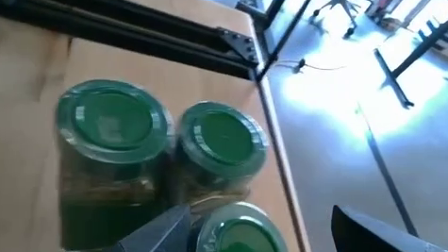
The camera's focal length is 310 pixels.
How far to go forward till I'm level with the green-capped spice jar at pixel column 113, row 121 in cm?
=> 2.4 cm.
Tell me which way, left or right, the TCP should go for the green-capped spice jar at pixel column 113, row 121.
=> Left.
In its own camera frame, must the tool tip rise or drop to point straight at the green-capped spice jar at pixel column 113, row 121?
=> Up.
